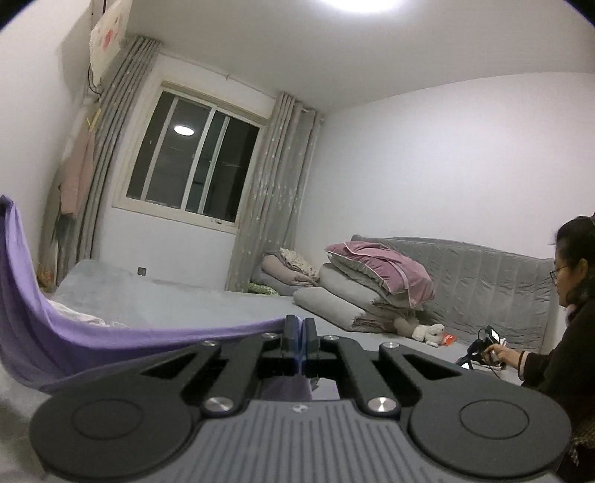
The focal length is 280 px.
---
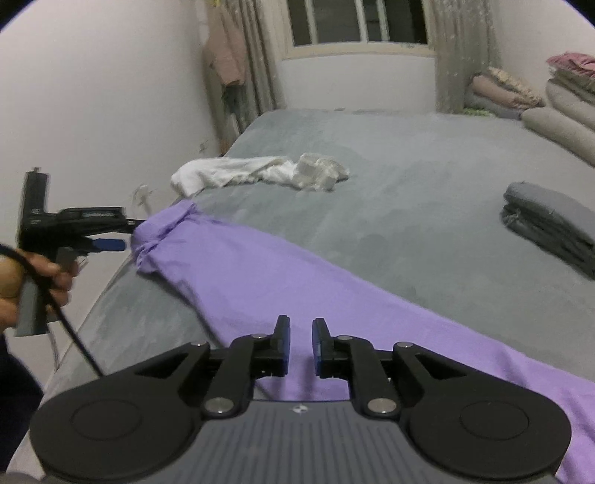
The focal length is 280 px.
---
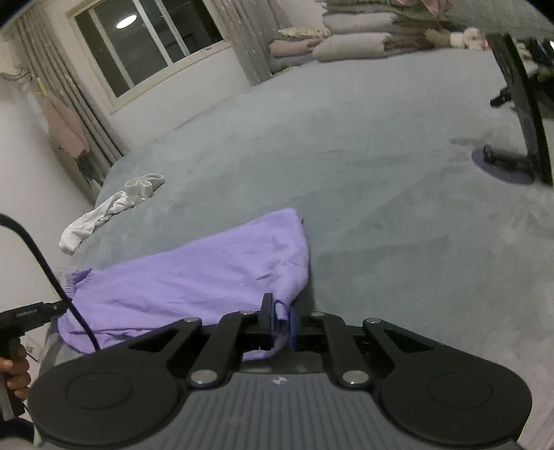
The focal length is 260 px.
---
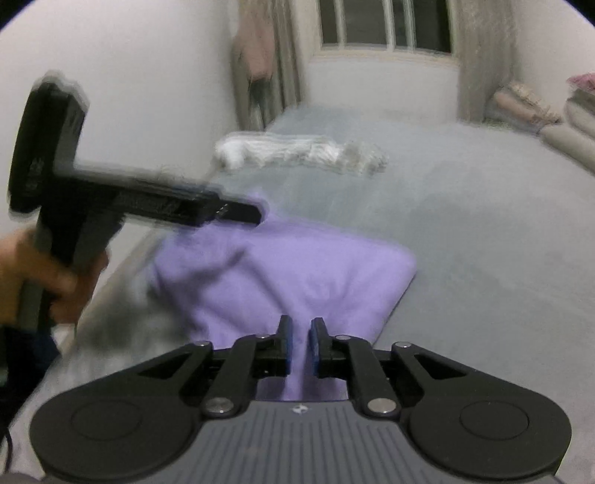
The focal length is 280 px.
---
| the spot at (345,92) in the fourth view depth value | 2.14 m |
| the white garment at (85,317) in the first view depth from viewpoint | 0.59 m |
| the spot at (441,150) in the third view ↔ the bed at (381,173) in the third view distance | 0.09 m |
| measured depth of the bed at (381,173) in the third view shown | 0.27 m |
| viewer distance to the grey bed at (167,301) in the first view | 1.17 m |
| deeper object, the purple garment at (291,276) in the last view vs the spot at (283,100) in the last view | The spot at (283,100) in the last view |
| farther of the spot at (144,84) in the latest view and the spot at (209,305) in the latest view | The spot at (144,84) in the latest view |
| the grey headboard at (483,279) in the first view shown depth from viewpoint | 1.54 m |
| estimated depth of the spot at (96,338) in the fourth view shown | 0.17 m |
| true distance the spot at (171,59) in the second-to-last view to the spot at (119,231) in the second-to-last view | 2.60 m |
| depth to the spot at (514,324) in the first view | 1.26 m |
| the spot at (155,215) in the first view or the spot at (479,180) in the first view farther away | The spot at (155,215) in the first view |
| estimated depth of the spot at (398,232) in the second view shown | 0.33 m |
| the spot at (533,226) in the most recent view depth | 0.29 m |
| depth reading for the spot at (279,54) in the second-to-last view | 2.04 m |
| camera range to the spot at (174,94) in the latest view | 1.26 m |
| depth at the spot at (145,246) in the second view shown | 0.32 m |
